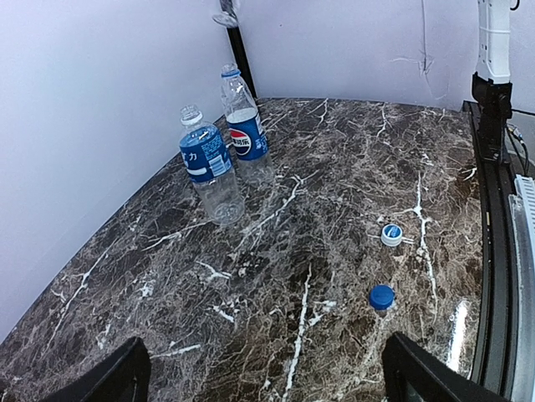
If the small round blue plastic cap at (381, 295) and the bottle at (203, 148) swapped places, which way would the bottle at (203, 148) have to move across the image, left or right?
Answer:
Right.
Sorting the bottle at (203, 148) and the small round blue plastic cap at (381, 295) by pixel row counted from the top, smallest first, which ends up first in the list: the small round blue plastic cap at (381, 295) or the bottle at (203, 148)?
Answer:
The bottle.
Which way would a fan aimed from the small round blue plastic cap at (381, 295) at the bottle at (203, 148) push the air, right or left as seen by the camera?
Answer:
Left.
